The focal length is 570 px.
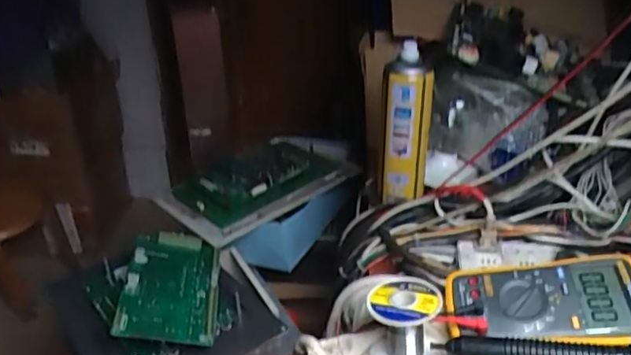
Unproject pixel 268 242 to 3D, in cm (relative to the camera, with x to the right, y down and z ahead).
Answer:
(-7.3, 10.1, 89.6)

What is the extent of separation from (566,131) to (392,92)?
0.213m

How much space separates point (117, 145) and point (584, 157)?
4.853 ft

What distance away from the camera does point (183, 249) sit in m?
0.821

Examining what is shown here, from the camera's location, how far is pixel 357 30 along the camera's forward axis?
1.230 m

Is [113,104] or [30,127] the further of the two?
[113,104]

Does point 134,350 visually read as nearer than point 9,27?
Yes

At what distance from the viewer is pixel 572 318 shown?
49.7cm

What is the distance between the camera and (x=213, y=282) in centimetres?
77.8

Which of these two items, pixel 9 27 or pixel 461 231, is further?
pixel 9 27

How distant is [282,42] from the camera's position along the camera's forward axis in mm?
1432

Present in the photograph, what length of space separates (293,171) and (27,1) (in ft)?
2.774

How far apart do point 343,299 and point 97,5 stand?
4.299ft

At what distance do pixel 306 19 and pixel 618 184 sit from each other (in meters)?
0.815

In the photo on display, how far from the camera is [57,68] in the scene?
144.5 cm

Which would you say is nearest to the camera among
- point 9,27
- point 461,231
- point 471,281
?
point 471,281

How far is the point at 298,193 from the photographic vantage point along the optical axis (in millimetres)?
945

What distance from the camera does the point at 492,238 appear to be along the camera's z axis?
64.2 centimetres

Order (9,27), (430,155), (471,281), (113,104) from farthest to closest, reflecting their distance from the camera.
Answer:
(113,104) → (9,27) → (430,155) → (471,281)

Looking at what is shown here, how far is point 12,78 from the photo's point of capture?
1.427 meters

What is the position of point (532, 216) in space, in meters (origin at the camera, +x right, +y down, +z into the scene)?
(0.253, 0.046, 0.658)

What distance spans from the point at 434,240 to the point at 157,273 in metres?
0.368

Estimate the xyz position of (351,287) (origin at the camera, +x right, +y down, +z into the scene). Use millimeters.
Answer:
(39, 119, 619)
